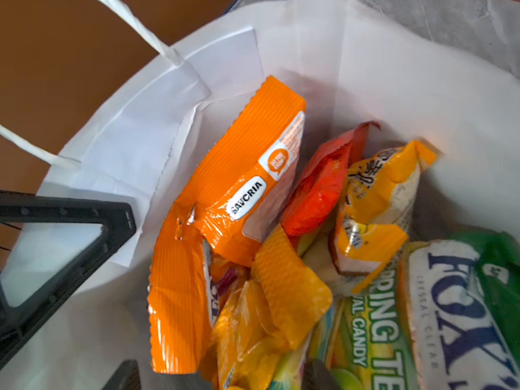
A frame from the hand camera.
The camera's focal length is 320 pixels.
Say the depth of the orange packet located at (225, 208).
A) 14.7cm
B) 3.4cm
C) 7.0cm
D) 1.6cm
A)
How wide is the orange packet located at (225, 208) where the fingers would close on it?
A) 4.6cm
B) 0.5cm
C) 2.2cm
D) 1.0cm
A)
